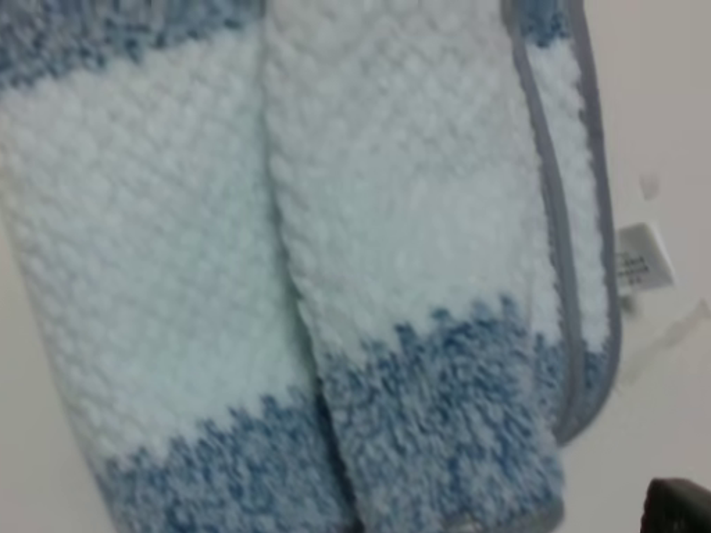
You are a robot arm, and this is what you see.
When the small white tag located at (643, 267) and the towel located at (120, 111) are compared by camera distance, the farther is the small white tag.
The real-world width of the small white tag located at (643, 267) is close to 1.5 cm.
The 3D distance between the small white tag located at (643, 267) and the towel located at (120, 111) comes to 15.9 cm.
